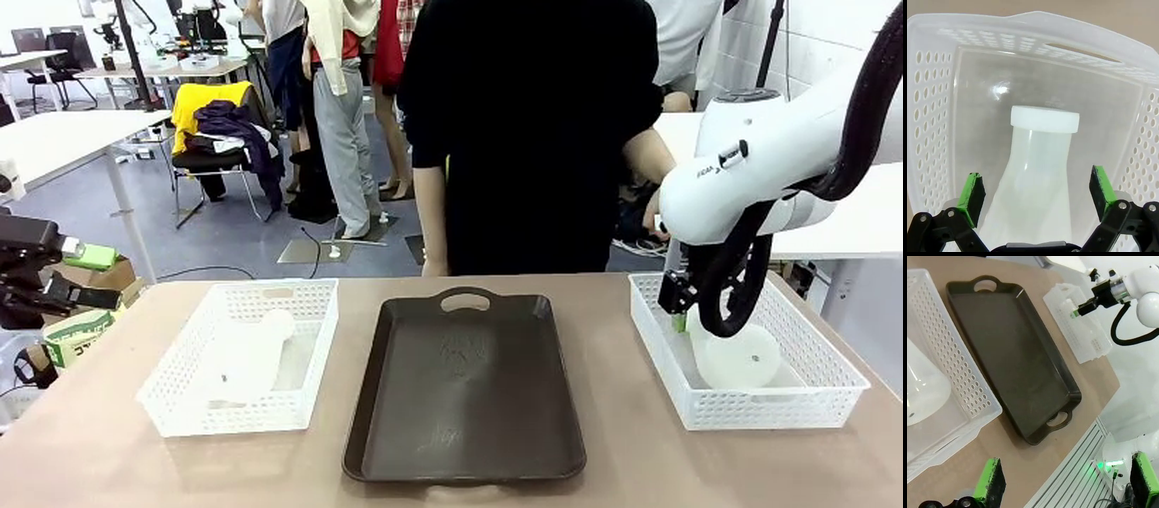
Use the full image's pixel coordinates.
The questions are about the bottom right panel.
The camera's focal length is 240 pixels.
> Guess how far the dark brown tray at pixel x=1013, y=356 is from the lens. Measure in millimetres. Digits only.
563
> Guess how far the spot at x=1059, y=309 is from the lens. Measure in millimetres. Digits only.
774
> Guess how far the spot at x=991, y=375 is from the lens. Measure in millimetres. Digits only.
489
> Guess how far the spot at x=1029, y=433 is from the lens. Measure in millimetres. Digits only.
500
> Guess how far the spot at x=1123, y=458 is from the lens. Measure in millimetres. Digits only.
880
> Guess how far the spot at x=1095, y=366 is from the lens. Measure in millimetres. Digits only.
896
